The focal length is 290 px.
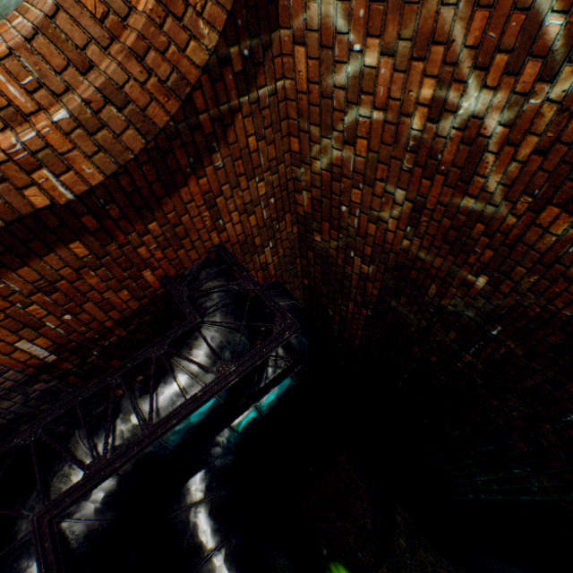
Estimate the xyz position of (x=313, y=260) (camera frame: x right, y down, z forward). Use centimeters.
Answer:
(38, -36, 395)

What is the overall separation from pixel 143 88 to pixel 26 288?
1659 mm

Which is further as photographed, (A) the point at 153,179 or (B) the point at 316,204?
(B) the point at 316,204

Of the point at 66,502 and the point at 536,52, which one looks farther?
the point at 66,502

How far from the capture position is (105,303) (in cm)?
261

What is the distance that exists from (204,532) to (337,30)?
13.1ft

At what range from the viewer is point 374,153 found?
7.52 ft

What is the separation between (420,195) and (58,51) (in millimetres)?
2447

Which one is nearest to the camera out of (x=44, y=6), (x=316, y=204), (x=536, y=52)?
(x=536, y=52)

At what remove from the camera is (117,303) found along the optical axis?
8.84 ft

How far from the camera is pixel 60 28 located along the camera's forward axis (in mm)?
1489

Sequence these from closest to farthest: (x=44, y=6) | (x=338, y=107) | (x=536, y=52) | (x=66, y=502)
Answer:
(x=536, y=52) → (x=44, y=6) → (x=66, y=502) → (x=338, y=107)

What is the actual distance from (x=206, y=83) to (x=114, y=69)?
627 mm

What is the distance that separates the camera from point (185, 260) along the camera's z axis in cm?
288

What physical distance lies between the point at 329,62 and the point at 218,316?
2.16 metres

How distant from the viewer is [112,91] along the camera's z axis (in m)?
1.66

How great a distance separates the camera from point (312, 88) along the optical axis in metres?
2.26

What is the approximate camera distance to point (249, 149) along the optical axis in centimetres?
257

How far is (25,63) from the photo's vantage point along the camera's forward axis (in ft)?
4.88

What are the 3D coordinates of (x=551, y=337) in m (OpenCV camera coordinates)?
(1.93, 0.37, 2.08)

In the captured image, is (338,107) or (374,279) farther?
(374,279)

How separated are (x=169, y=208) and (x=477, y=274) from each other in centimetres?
259

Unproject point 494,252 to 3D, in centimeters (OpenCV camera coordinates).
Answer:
(151, -25, 207)
